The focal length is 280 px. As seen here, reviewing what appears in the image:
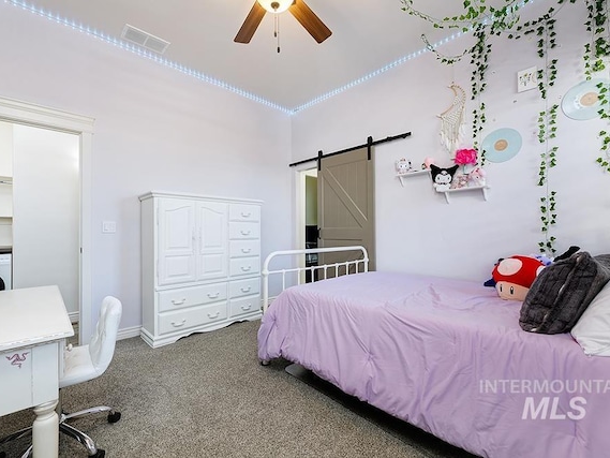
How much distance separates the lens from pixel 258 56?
2997mm

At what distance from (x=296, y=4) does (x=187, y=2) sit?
3.28 ft

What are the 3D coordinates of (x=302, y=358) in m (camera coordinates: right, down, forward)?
(-0.02, 0.86, 1.85)

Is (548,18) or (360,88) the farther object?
(360,88)

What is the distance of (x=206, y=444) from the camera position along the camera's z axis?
1390mm

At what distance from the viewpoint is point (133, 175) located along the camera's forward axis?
9.30 feet

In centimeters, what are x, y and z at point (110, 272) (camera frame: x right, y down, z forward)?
(-193, 44, 269)

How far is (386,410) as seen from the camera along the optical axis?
4.72 feet

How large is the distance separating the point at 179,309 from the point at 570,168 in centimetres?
350

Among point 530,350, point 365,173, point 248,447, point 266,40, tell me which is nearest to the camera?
point 530,350

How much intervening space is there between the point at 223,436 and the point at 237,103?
361 centimetres

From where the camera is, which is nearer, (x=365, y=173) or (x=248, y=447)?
(x=248, y=447)

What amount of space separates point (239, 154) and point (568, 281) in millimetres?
3469

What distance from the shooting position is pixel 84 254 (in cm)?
252

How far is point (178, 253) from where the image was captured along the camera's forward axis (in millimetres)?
2706

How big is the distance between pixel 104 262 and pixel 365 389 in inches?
103

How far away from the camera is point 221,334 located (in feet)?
9.38

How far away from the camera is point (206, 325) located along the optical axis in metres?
2.92

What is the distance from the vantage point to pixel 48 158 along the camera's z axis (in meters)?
3.16

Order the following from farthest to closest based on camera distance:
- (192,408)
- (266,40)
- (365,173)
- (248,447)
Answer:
(365,173)
(266,40)
(192,408)
(248,447)

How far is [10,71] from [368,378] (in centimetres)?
354

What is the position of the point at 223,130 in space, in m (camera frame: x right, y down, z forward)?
(-1.06, -1.27, 3.57)

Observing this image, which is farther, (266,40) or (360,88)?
(360,88)
